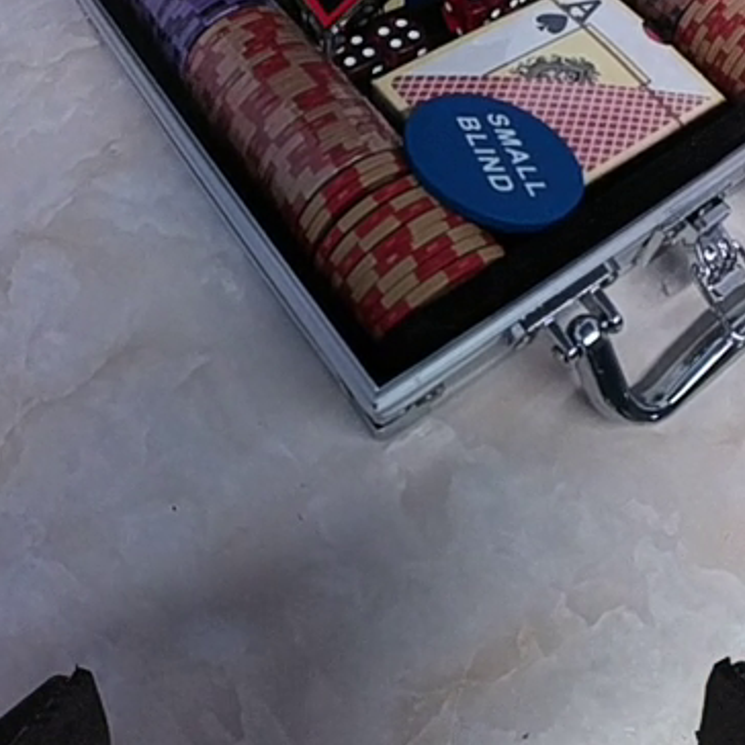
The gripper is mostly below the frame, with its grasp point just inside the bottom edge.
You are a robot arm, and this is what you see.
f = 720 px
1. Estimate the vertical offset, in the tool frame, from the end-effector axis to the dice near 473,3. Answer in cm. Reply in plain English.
For the arm to point straight at the dice near 473,3, its up/down shift in the gripper frame is 9.7 cm up.
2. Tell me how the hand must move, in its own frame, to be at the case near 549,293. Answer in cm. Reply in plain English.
Move 3.7 cm right, 2.7 cm up and 9.7 cm forward.
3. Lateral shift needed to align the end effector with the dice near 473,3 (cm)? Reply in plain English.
2.7 cm right, more or less.
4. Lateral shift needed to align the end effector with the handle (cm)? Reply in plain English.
9.6 cm right, more or less.
